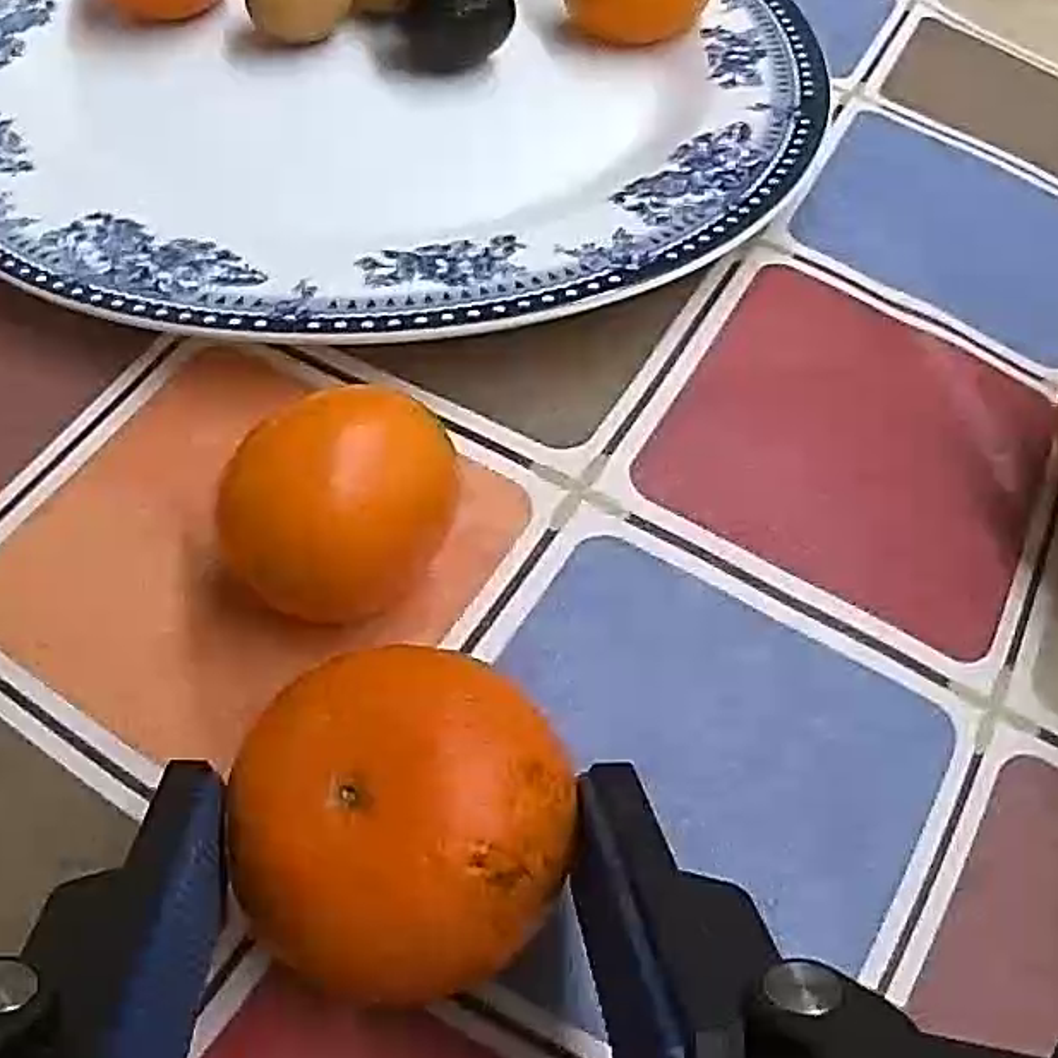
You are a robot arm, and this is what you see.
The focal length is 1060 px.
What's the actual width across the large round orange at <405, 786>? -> About 3.8 centimetres
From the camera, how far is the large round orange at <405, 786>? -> About 10.8 centimetres
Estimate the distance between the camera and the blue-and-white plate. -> About 20.8 centimetres
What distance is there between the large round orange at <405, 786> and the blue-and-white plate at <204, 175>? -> About 14.7 centimetres
